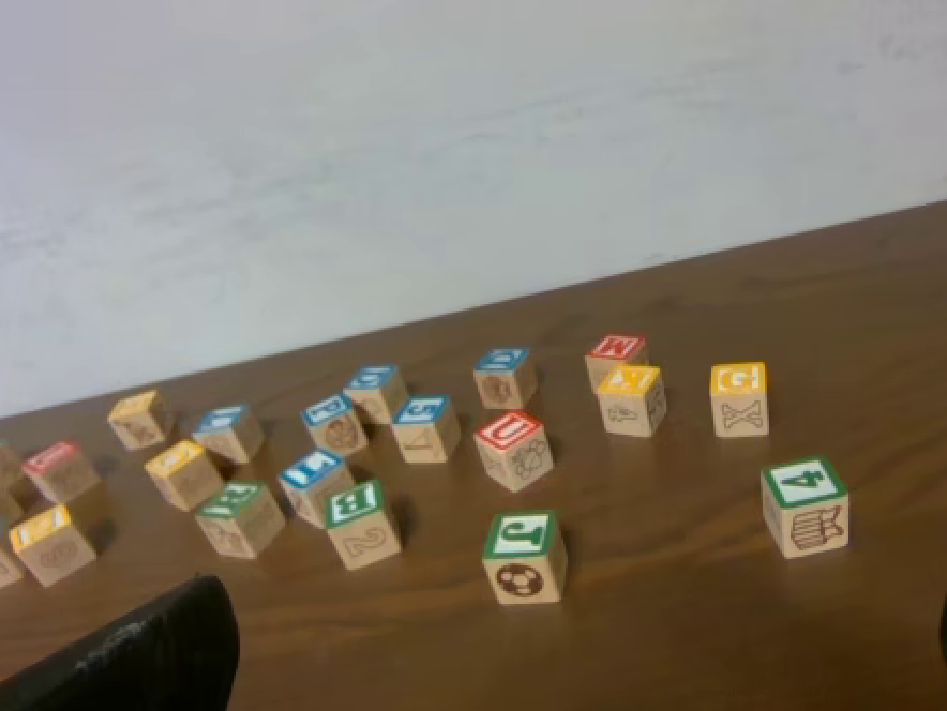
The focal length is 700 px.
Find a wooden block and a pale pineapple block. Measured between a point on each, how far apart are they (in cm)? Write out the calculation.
Wooden block: pixel (185, 474), depth: about 43.6 cm
Pale pineapple block: pixel (427, 435), depth: about 42.2 cm
Difference in the image plane: about 15.8 cm
Depth difference = 43.6 - 42.2 = 1.4 cm
Straight-line distance = sqrt(difference in the image plane^2 + depth difference^2) = sqrt(15.8^2 + 1.4^2) = 15.9 cm
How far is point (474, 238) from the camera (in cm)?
59.9
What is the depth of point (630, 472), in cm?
38.8
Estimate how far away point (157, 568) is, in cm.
40.1
